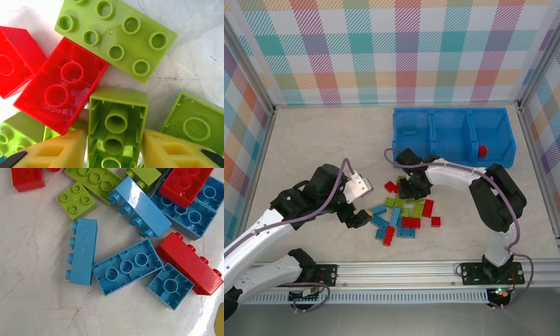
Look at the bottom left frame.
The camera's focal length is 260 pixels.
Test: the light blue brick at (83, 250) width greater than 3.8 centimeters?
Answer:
No.
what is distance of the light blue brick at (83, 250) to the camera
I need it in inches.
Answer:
9.6 inches.
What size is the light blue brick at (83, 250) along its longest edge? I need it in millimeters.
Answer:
63 millimeters.
